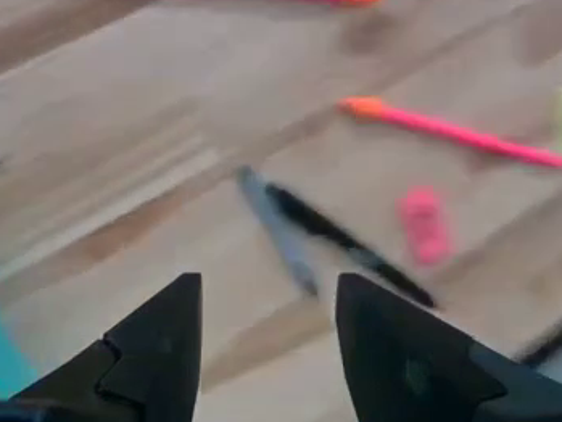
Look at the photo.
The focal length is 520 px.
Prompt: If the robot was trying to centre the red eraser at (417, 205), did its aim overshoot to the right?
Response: no

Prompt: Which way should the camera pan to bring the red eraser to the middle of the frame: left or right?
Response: right

